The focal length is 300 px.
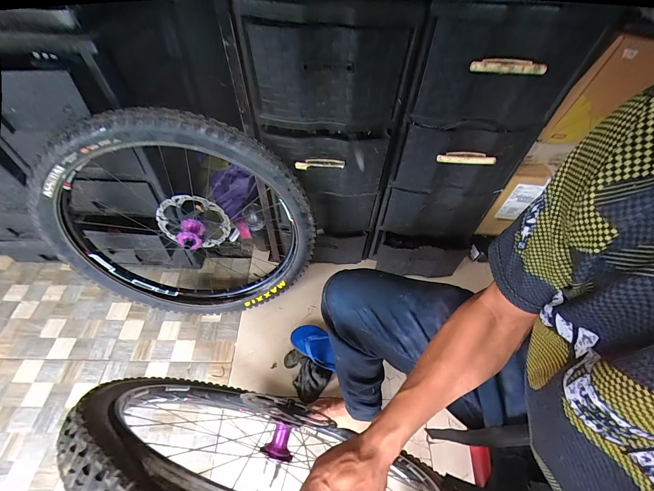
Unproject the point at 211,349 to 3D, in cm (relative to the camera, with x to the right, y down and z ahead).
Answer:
(-38.5, 34.8, 99.6)

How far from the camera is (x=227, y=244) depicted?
50.71 inches

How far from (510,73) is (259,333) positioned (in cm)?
98.0

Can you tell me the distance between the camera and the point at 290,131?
2.392 feet

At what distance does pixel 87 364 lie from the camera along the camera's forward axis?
37.64 inches

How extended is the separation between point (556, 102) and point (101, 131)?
945 mm

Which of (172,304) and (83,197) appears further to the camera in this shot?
(172,304)

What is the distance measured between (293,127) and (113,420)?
640 mm

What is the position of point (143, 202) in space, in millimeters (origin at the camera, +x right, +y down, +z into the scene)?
(-554, -131, 899)

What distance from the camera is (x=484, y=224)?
101.6 centimetres

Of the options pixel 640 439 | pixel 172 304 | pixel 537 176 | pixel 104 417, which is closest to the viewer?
pixel 640 439

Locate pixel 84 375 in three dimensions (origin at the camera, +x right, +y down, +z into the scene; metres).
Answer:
(-0.764, 0.409, 0.938)

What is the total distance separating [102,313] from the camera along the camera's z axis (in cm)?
106.0

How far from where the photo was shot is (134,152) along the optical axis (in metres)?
0.777

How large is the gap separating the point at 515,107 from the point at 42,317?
1.563m

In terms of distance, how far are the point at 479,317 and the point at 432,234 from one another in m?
0.673

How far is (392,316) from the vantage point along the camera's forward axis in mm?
493

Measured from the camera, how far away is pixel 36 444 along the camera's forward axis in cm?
83.1

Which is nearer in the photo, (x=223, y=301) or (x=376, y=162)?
(x=376, y=162)

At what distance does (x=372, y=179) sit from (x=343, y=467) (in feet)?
2.100

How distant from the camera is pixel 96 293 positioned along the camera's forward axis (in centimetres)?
110.1

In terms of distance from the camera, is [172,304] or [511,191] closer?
[511,191]

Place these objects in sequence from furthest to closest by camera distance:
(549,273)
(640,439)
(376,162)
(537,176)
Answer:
1. (537,176)
2. (376,162)
3. (549,273)
4. (640,439)
